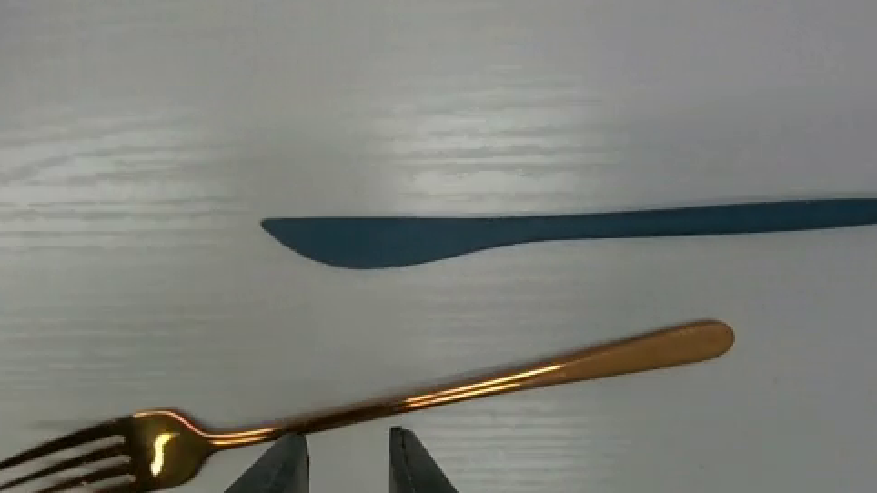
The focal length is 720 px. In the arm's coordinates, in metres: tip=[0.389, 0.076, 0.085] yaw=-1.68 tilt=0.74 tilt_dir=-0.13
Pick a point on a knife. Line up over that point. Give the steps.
Knife: pixel (346, 242)
Spot straight below the gripper: (352, 390)
Error right in the image: about -0.001 m
Error up in the image: about 0.042 m
Image right, in the arm's axes = (cos(yaw), sin(yaw)) = (cos(-1.68), sin(-1.68)) = (-0.109, -0.994)
Image up, in the arm's axes = (-sin(yaw), cos(yaw)) = (0.994, -0.109)
Move = error right * image right + error up * image up = -0.001 * (-0.109, -0.994) + 0.042 * (0.994, -0.109) = (0.042, -0.004) m
Goal = tip + move = (0.389, 0.076) + (0.042, -0.004) = (0.431, 0.072) m
Distance to move = sqrt(0.042^2 + (-0.004)^2) = 0.042 m
Lined up before moving (within 0.02 m)? 0.042 >= 0.02, so no
